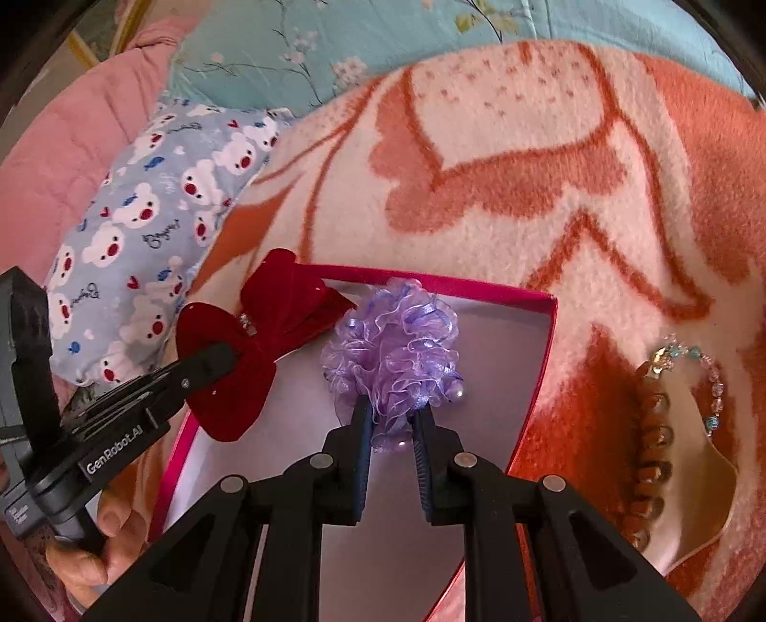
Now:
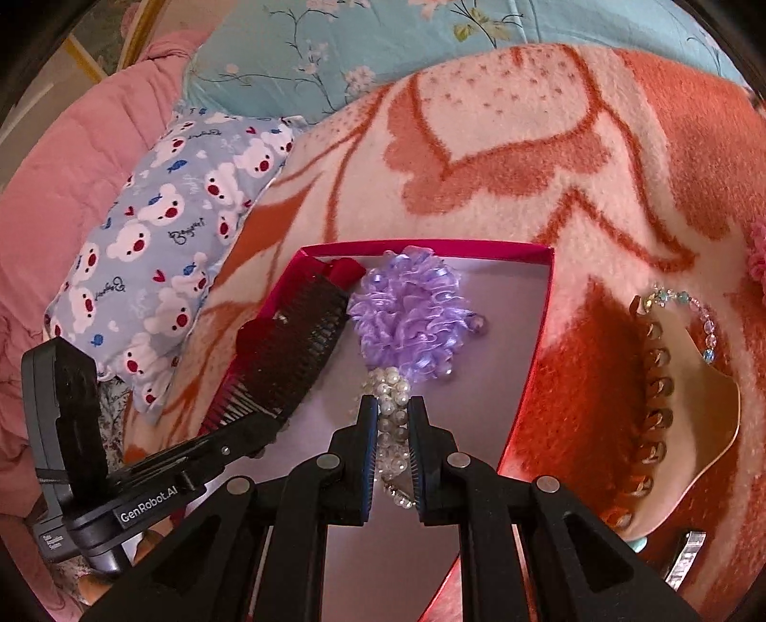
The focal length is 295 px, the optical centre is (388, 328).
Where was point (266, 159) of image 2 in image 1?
[248, 155]
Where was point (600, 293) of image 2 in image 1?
[604, 347]
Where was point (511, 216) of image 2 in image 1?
[508, 242]
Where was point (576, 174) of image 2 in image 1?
[586, 195]
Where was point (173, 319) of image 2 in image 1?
[149, 327]
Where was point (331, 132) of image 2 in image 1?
[316, 128]
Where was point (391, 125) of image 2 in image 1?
[380, 123]
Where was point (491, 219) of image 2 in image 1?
[484, 244]
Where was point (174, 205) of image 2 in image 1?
[148, 205]
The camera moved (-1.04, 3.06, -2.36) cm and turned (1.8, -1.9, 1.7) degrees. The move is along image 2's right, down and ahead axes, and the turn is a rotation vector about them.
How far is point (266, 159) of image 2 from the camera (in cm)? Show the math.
Match in image 1: (248, 155)
Lens distortion: too large to triangulate
Depth ≈ 40.6 cm
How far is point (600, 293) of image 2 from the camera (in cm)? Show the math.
Match in image 1: (604, 347)
Lens distortion: too large to triangulate
Depth ≈ 14.0 cm
